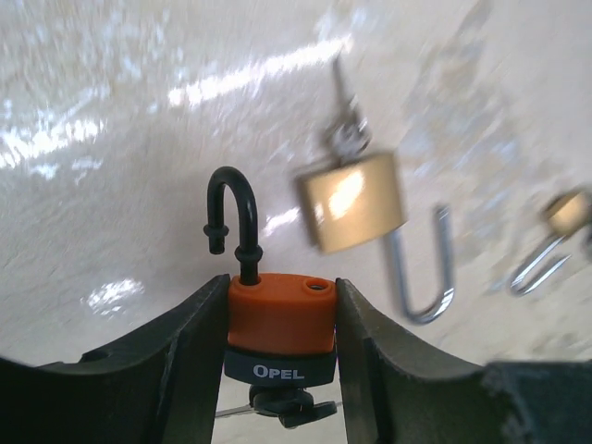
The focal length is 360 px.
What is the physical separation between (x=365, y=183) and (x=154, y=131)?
11.0 centimetres

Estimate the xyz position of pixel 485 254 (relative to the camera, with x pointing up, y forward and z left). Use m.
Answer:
(-0.022, 0.264, -0.135)

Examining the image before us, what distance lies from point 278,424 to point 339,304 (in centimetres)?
15.5

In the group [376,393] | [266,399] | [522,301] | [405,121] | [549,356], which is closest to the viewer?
[376,393]

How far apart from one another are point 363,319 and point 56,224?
0.148m

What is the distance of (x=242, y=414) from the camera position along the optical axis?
224 millimetres

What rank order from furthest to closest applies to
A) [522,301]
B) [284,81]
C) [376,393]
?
[522,301], [284,81], [376,393]

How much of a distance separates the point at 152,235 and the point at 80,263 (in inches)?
1.37

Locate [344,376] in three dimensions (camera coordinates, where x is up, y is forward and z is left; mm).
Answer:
(-47, 111, -13)

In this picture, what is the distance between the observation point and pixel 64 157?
15.9cm

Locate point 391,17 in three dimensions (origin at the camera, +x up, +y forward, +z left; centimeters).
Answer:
(11.4, 19.6, -4.9)

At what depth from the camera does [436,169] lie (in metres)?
0.230

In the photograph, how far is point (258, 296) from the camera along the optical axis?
0.130m

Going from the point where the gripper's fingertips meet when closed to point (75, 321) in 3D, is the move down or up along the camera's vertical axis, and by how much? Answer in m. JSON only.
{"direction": "down", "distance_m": 0.023}

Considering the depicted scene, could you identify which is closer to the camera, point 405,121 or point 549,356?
point 405,121

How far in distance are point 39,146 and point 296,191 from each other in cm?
12.1

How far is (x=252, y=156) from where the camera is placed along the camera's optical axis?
7.41 inches

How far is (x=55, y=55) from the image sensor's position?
15.0cm

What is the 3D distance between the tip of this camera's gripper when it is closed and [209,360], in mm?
48

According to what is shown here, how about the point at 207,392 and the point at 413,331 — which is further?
the point at 413,331

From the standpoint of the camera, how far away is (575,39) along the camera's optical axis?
0.803ft

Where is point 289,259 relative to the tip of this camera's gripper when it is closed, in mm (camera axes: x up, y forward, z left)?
(4, 62, -1)

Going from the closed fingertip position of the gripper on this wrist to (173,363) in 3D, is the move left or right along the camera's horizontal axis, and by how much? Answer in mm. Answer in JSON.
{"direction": "left", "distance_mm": 20}

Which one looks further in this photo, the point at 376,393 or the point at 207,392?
the point at 207,392

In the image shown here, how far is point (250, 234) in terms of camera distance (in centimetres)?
12.8

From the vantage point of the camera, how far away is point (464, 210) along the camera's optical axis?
0.247 meters

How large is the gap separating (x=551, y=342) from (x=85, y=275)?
370 mm
